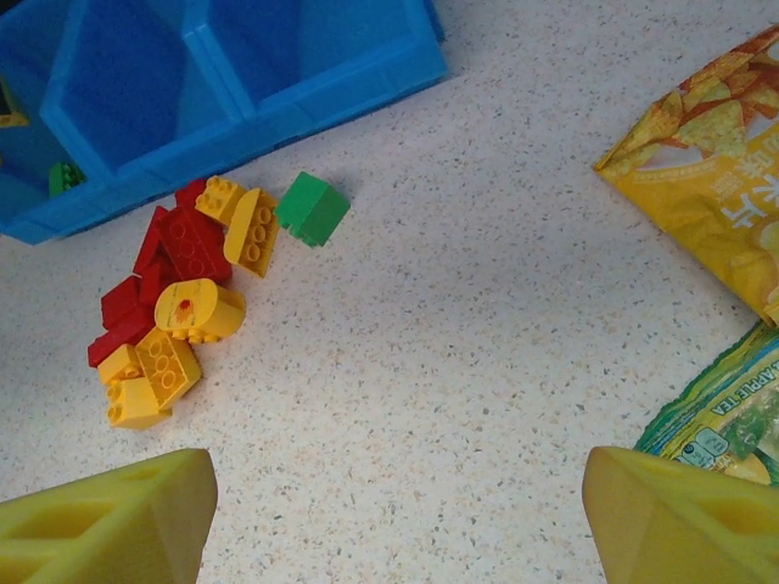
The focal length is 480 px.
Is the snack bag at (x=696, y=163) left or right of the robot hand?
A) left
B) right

B) right

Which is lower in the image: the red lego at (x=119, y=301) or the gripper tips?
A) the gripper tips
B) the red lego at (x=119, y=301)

A) the gripper tips

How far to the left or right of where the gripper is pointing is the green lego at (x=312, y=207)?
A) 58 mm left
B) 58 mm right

A) 58 mm left

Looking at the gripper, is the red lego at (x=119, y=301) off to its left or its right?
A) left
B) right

A) left

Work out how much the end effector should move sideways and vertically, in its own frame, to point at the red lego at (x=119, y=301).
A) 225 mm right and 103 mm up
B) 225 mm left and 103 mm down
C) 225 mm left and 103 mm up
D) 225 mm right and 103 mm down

B) 225 mm left and 103 mm down

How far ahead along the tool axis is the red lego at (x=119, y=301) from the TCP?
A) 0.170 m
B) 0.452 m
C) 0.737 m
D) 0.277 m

D) 0.277 m

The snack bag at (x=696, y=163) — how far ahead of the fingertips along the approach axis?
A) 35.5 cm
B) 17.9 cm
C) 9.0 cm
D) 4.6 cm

B) 17.9 cm

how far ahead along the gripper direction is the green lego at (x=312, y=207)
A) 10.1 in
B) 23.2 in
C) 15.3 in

A) 10.1 in

